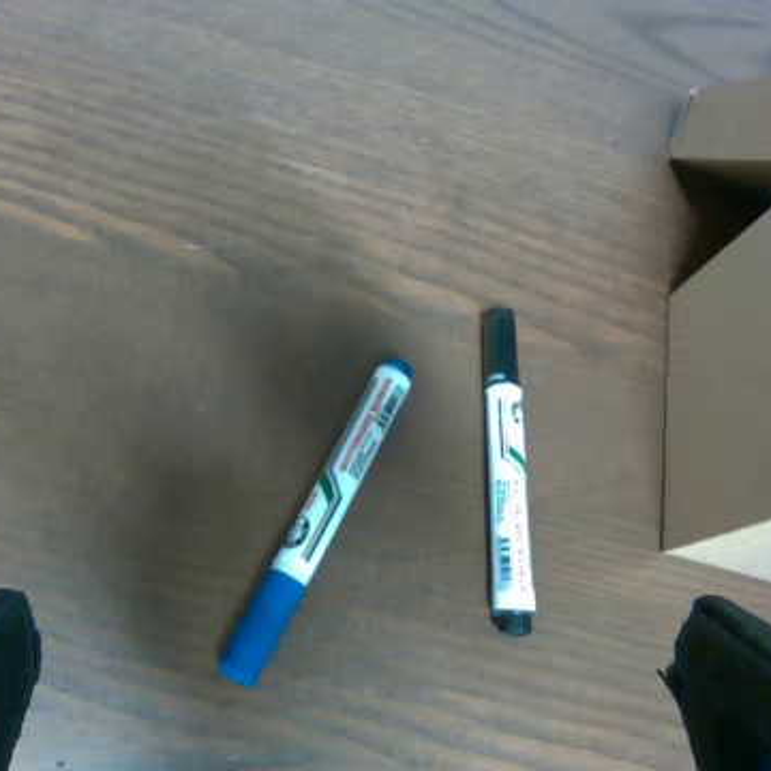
### Verify: TCP axis passes within 2 in of the black cap at pixel (x=497, y=320). Reply YES or NO.
NO

### Verify: TCP axis passes within 2 in of the blue marker at pixel (x=277, y=598). Reply YES or NO.
NO

### With 11 in more along my pointing direction, would I still be short of the blue marker at pixel (x=277, y=598)? Reply YES or NO.
NO

### Estimate how far from the lens the black cap at pixel (x=497, y=320) is.
~12.4 in

